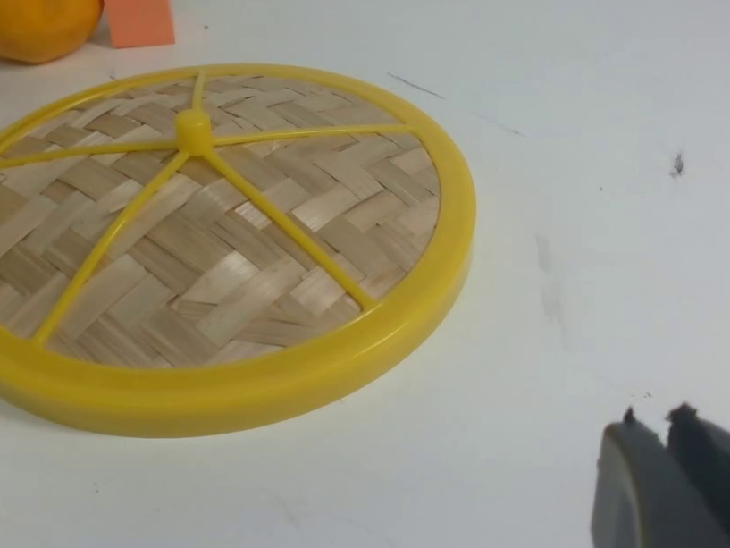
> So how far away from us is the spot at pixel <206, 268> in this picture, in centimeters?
~28.1cm
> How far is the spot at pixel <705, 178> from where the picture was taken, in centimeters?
~35.8cm
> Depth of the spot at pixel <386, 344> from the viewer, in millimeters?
~269mm
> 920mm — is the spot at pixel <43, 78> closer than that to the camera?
yes
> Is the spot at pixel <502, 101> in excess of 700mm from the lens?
no
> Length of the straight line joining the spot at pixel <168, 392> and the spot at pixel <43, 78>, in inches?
~10.1in
